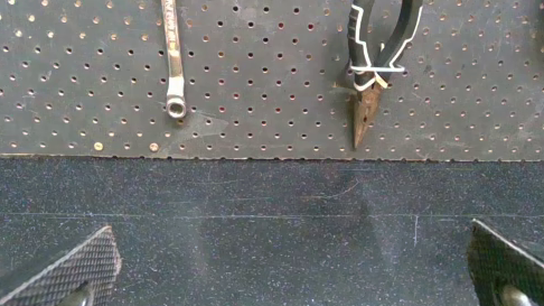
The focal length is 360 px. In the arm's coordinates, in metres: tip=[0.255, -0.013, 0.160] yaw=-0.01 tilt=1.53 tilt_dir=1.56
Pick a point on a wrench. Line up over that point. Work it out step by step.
Wrench: pixel (167, 9)
Spot straight below the gripper: below the image
Error right in the image ≈ -0.110 m
Error up in the image ≈ 0.224 m
Image right, in the arm's axes = (cos(yaw), sin(yaw)) = (cos(-0.01), sin(-0.01)) = (1.000, -0.010)
Image up, in the arm's axes = (-sin(yaw), cos(yaw)) = (0.010, 1.000)
Move = error right · image right + error up · image up = -0.110 · (1.000, -0.010) + 0.224 · (0.010, 1.000) = (-0.108, 0.225) m
Target = tip + move = (0.255, -0.013) + (-0.108, 0.225) = (0.147, 0.212) m
Length of the move = √((-0.108)² + 0.225²) = 0.250 m
Lined up before the move (within 0.02 m)? 0.250 ≥ 0.02, so no
